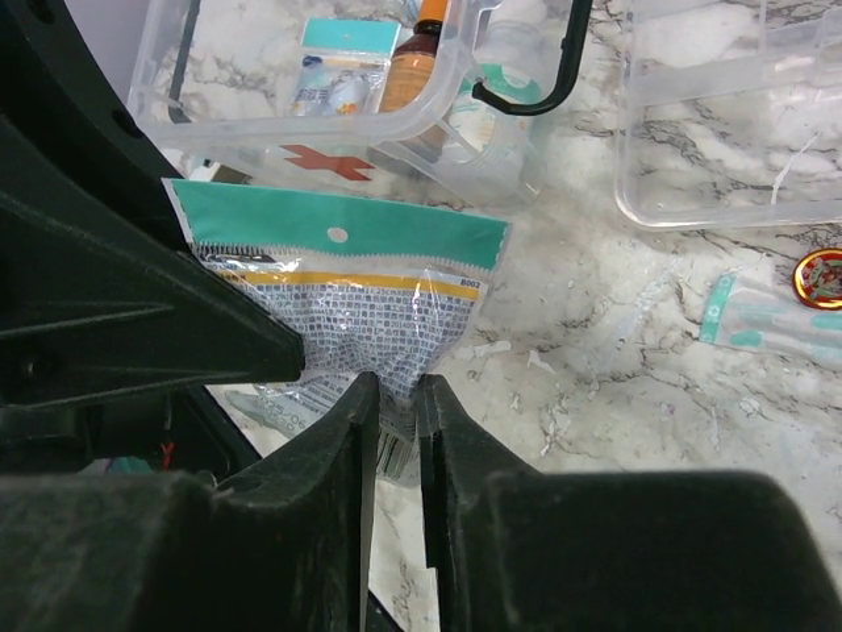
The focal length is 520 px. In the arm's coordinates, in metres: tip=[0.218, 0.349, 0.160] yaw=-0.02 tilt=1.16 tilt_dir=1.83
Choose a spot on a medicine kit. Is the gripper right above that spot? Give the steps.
Medicine kit: pixel (330, 158)
Spot straight below the gripper: (399, 382)
Error right in the image ≈ -0.090 m
Error up in the image ≈ 0.127 m
Image right, in the arm's axes = (cos(yaw), sin(yaw)) = (cos(-0.02), sin(-0.02)) = (1.000, -0.020)
Image up, in the arm's axes = (-sin(yaw), cos(yaw)) = (0.020, 1.000)
Move = error right · image right + error up · image up = -0.090 · (1.000, -0.020) + 0.127 · (0.020, 1.000) = (-0.087, 0.129) m
Goal = tip + move = (0.218, 0.349) + (-0.087, 0.129) = (0.131, 0.478) m
Length of the move = √((-0.087)² + 0.129²) = 0.156 m
Lined up (within 0.02 m)? 0.156 ≥ 0.02, so no
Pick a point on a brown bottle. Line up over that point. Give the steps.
Brown bottle: pixel (415, 59)
Spot straight below the gripper: (399, 382)
Error right in the image ≈ -0.050 m, ignoring height (the point only appears right of the landing spot because of the viewpoint)
Error up in the image ≈ 0.186 m
Image right, in the arm's axes = (cos(yaw), sin(yaw)) = (cos(-0.02), sin(-0.02)) = (1.000, -0.020)
Image up, in the arm's axes = (-sin(yaw), cos(yaw)) = (0.020, 1.000)
Move = error right · image right + error up · image up = -0.050 · (1.000, -0.020) + 0.186 · (0.020, 1.000) = (-0.046, 0.187) m
Goal = tip + move = (0.218, 0.349) + (-0.046, 0.187) = (0.172, 0.536) m
Length of the move = √((-0.046)² + 0.187²) = 0.193 m
Lined up to begin with (within 0.02 m)? 0.193 ≥ 0.02, so no
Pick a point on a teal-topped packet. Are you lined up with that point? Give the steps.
Teal-topped packet: pixel (345, 45)
Spot straight below the gripper: (399, 382)
Error right in the image ≈ -0.115 m
Error up in the image ≈ 0.235 m
Image right, in the arm's axes = (cos(yaw), sin(yaw)) = (cos(-0.02), sin(-0.02)) = (1.000, -0.020)
Image up, in the arm's axes = (-sin(yaw), cos(yaw)) = (0.020, 1.000)
Move = error right · image right + error up · image up = -0.115 · (1.000, -0.020) + 0.235 · (0.020, 1.000) = (-0.110, 0.237) m
Goal = tip + move = (0.218, 0.349) + (-0.110, 0.237) = (0.108, 0.586) m
Length of the move = √((-0.110)² + 0.237²) = 0.261 m
Lined up (within 0.02 m)? 0.261 ≥ 0.02, so no
